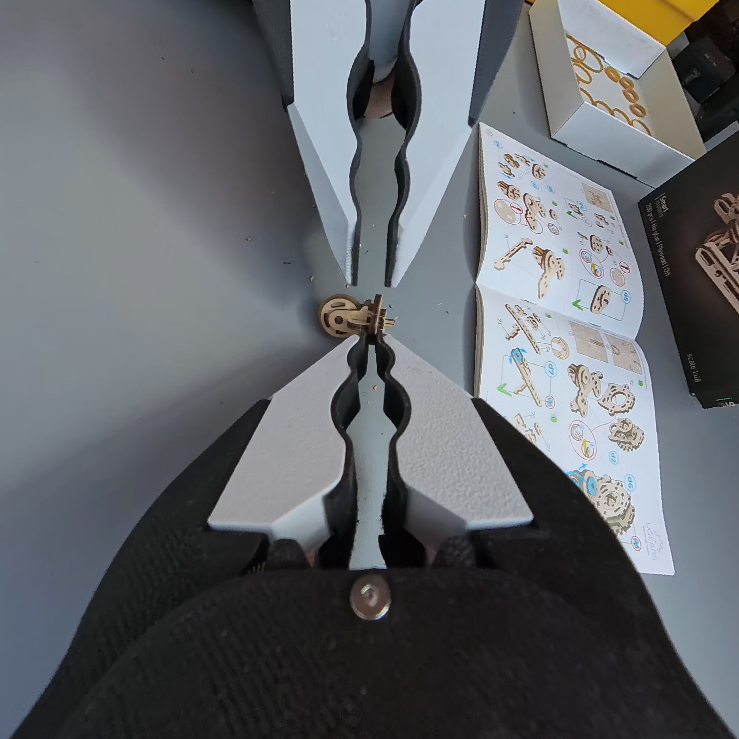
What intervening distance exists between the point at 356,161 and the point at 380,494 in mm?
139

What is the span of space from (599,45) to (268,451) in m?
0.561

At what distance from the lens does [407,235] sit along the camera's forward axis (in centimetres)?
13.1

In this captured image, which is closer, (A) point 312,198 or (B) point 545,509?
(B) point 545,509

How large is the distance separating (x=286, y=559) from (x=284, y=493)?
1.4 cm

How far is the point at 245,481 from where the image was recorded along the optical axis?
0.073m

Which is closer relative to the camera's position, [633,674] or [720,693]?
[633,674]

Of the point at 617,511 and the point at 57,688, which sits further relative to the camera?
the point at 617,511

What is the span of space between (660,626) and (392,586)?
0.133ft

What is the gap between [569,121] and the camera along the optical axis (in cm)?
27.6

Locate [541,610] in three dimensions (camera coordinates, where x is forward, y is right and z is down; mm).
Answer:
(49, 25, 35)

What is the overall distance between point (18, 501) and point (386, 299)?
165 millimetres

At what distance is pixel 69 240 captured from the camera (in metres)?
0.140

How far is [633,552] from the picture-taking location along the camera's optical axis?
7.53 inches

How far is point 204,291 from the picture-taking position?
0.500ft

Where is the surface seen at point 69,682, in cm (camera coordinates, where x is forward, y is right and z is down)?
(4.7, -4.0, 4.2)

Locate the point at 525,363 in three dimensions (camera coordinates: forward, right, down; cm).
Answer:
(19.7, 9.3, -0.4)

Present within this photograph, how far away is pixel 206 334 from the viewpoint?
5.81 inches

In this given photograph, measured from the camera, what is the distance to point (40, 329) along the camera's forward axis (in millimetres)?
128

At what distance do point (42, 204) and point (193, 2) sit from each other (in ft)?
0.536

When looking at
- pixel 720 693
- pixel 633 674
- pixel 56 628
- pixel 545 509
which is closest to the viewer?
pixel 633 674

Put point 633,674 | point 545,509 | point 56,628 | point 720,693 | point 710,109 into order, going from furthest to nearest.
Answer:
point 710,109
point 720,693
point 56,628
point 545,509
point 633,674

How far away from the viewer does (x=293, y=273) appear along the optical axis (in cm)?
17.0
